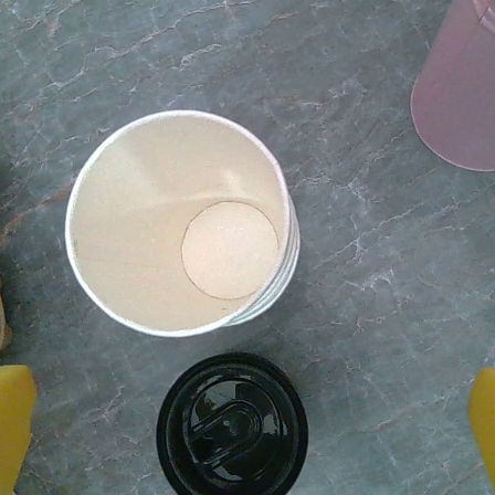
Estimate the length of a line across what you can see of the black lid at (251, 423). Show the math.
True size ~ 9.1 cm
Endpoints: (157, 423), (306, 423)
Apparent size = 306 - 157 = 149 px
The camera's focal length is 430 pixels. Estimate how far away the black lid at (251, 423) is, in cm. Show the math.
Distance = focal length * true size / apparent size = 430 * 9.1 / 149 = 26.3 cm
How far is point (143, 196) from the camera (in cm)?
21.5
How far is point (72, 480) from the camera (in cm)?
32.0
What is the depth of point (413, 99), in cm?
33.3
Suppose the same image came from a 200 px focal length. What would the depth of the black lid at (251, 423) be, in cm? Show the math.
Distance = focal length * true size / apparent size = 200 * 9.1 / 149 = 12.2 cm
